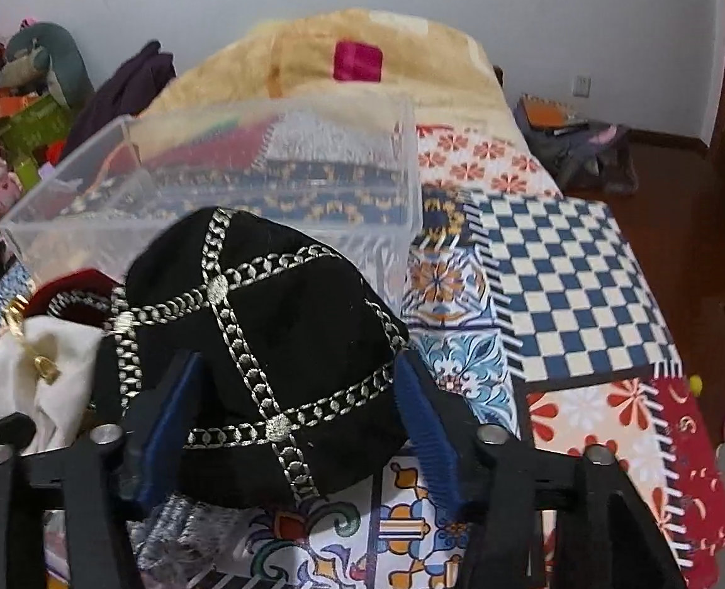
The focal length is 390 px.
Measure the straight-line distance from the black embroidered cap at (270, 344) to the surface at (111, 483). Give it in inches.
around 2.6 inches
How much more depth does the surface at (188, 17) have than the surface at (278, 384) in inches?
around 40.5 inches
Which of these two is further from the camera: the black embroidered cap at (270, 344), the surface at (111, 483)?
the black embroidered cap at (270, 344)
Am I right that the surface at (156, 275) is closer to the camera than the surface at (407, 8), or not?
yes
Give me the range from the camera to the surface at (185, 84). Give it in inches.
around 25.9 inches
